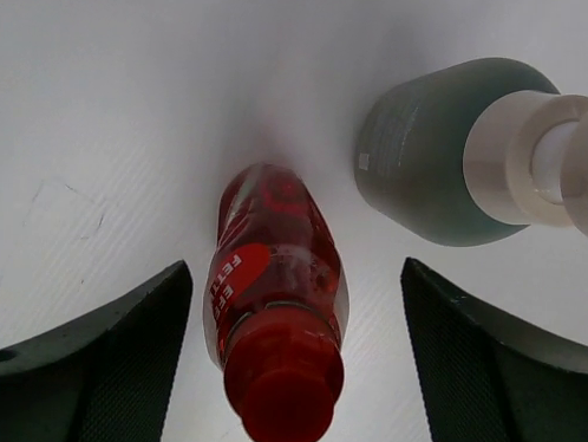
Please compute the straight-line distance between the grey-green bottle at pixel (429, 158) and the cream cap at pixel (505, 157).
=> 43 millimetres
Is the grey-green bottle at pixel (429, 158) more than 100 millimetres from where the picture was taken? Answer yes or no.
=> Yes
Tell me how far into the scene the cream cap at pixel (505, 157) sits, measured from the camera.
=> 142 millimetres
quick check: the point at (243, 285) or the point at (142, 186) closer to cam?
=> The point at (243, 285)
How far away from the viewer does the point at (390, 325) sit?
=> 323 millimetres
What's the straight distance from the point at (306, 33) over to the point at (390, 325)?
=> 202 millimetres
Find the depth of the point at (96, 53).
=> 274 millimetres
